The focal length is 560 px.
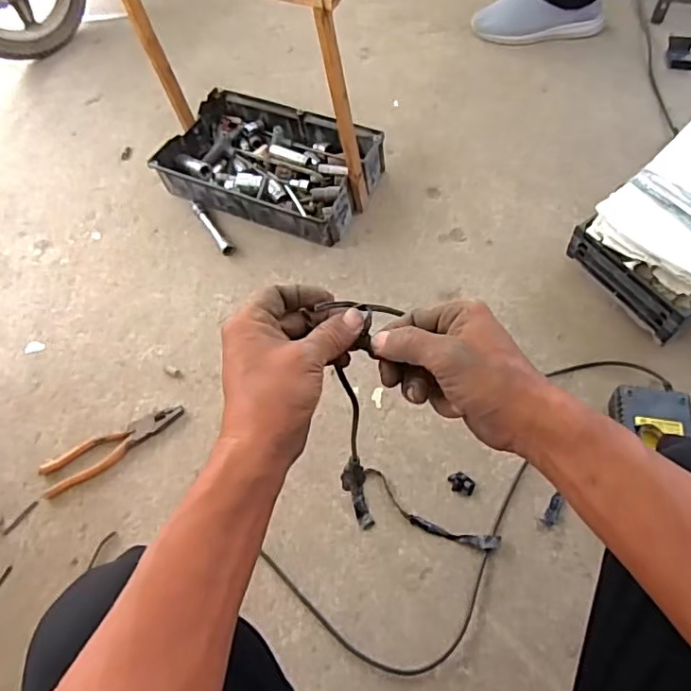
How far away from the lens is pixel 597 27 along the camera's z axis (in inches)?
39.82

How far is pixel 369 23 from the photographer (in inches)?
44.67

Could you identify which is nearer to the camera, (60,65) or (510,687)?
(510,687)

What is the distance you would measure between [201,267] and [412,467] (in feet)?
1.500

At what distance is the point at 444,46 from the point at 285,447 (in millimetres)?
1008

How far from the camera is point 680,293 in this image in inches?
26.55

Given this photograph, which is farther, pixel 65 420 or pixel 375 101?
pixel 375 101

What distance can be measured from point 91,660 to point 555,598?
515 mm

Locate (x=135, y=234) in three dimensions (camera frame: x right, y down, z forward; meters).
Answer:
(-0.345, -0.188, 0.960)

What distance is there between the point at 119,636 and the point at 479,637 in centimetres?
45.6

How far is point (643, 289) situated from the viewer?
700 mm

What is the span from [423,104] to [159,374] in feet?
2.194

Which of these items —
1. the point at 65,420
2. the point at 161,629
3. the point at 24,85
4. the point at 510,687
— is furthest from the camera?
the point at 24,85

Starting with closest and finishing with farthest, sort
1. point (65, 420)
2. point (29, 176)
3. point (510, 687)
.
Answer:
point (510, 687), point (65, 420), point (29, 176)

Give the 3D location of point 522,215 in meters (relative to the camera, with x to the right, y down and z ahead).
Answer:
(0.290, -0.213, 0.877)

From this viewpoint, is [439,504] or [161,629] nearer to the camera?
[161,629]

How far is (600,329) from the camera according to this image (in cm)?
77.6

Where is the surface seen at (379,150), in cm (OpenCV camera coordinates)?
(5.8, -32.5, 90.5)

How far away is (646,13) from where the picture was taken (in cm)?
102.0

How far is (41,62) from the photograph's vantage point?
3.943 feet

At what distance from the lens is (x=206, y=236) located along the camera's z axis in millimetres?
932

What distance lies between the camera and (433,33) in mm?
1098

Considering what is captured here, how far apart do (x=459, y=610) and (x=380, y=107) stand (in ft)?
2.772
